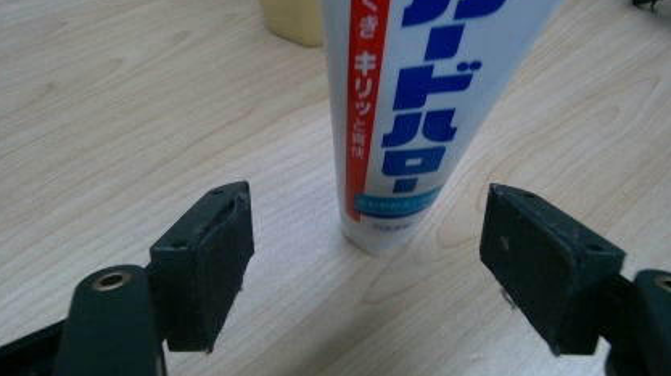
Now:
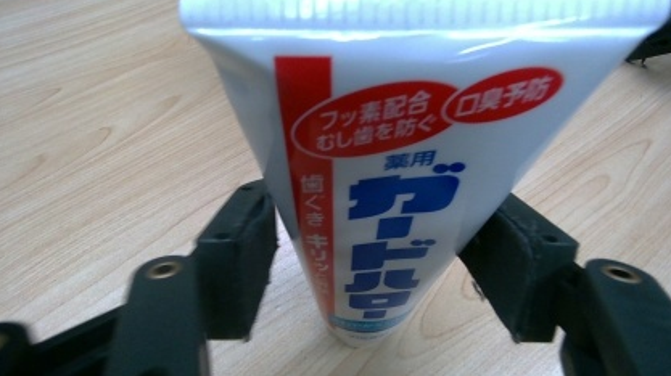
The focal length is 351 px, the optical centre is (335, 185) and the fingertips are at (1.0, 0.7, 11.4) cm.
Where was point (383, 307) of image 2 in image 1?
[416, 173]
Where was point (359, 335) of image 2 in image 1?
[384, 223]
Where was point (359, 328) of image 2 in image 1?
[386, 211]
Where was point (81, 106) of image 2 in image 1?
[88, 39]
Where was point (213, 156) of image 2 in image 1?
[226, 85]
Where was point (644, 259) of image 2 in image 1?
[652, 181]
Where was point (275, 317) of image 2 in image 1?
[292, 230]
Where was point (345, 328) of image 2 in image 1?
[370, 214]
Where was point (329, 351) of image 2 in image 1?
[346, 259]
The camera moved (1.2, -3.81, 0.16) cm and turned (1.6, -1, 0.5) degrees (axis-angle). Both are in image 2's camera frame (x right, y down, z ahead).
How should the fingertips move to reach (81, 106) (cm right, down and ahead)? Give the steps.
In image 1: (88, 39)
Lens distortion: small
With the camera's turn undone = (88, 39) rotated by (-1.6, 1, -0.5) degrees = (98, 54)
Parallax in y = 54 - 106 = -52 px
Pixels from centre = 54 - 185 = -131 px
Depth = (focal length · move down - pixels from centre · move ahead) / parallax = (351 · (-3.81) - (-131) · 0.16) / (-52) = (-1337.31 - (-20.96)) / (-52) = -1316.35 / (-52) = 25.3 cm
Right of the camera ≈ -18.5 cm
Down from the camera ≈ -5.8 cm
Offset = (right, down, depth) - fingertips = (-18.5, -5.8, 25.3) - (1.0, 0.7, 11.4) = (-19.5, -6.5, 13.9) cm
Between the fingers? no
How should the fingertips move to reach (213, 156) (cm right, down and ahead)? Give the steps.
In image 1: (226, 85)
Lens distortion: small
With the camera's turn undone = (226, 85) rotated by (-1.6, 1, -0.5) degrees = (233, 97)
Parallax in y = 97 - 156 = -59 px
Pixels from centre = 97 - 185 = -88 px
Depth = (focal length · move down - pixels from centre · move ahead) / parallax = (351 · (-3.81) - (-88) · 0.16) / (-59) = (-1337.31 - (-14.08)) / (-59) = -1323.23 / (-59) = 22.4 cm
Right of the camera = (x - centre x) · depth / focal length = (213 - 335) · 22.4 / 351 = -7.8 cm
Down from the camera = (y - centre y) · depth / focal length = (156 - 185) · 22.4 / 351 = -1.9 cm
Offset = (right, down, depth) - fingertips = (-7.8, -1.9, 22.4) - (1.0, 0.7, 11.4) = (-8.8, -2.6, 11.0) cm
Between the fingers? no
